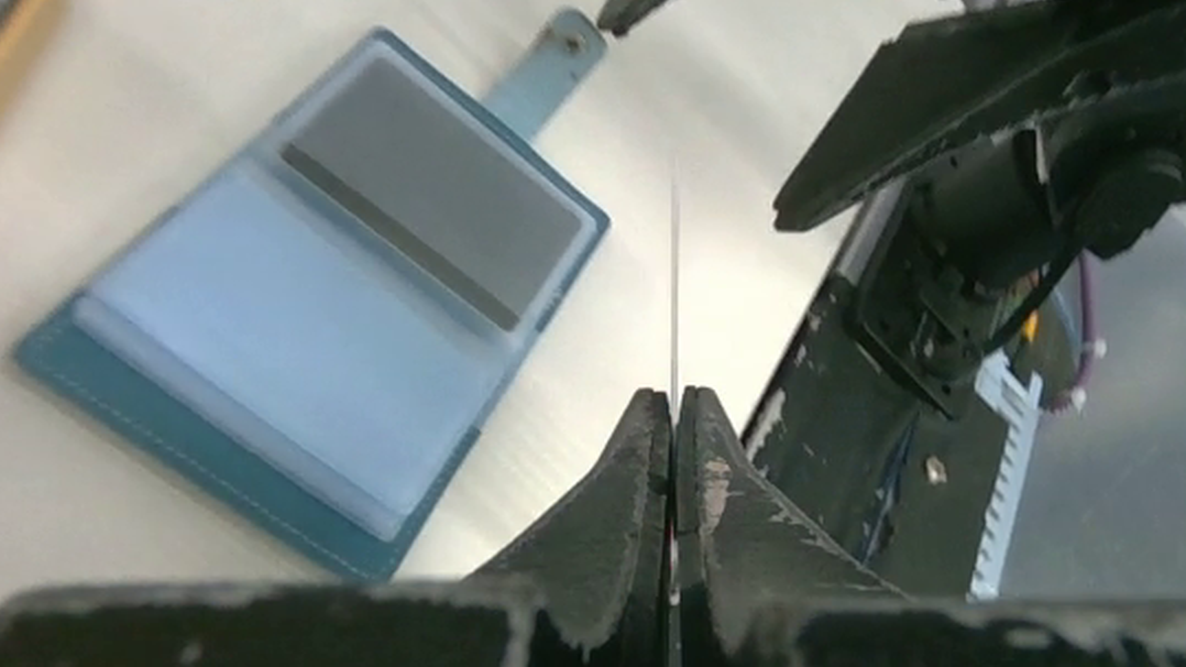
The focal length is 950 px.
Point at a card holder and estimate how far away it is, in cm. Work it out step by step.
Pixel: (293, 342)
Opposite edges: (193, 194), (498, 394)
Apparent size = sqrt((498 - 193)^2 + (394 - 194)^2) = 365 px
Physical size: about 9.9 cm
Depth = focal length * physical size / apparent size = 950 * 9.9 / 365 = 25.8 cm
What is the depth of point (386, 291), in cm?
27.3
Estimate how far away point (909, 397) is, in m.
0.408
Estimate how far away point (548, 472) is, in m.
0.293
